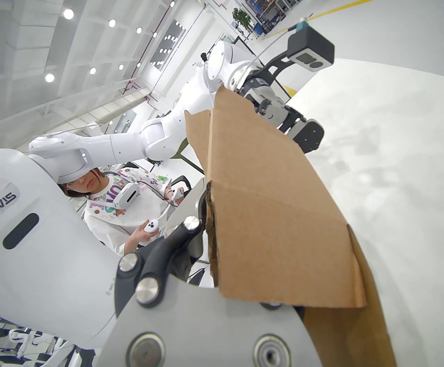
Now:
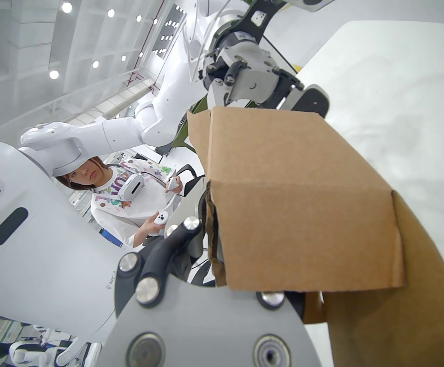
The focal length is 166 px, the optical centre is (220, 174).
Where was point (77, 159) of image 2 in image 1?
[82, 168]
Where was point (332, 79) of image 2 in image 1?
[317, 111]
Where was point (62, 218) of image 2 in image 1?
[69, 224]
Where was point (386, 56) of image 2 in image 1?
[362, 96]
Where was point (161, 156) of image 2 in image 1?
[153, 165]
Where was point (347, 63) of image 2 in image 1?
[330, 98]
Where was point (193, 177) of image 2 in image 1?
[187, 188]
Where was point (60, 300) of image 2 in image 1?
[62, 304]
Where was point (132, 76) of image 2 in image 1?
[129, 85]
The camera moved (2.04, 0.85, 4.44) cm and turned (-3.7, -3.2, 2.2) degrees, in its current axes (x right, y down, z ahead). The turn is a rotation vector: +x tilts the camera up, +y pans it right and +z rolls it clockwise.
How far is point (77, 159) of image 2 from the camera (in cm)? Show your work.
Match in image 1: (82, 168)
Lens distortion: too large to triangulate
Estimated depth ≈ 44.8 cm
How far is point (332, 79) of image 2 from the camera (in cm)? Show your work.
Match in image 1: (317, 111)
Lens distortion: too large to triangulate
Estimated depth ≈ 35.3 cm
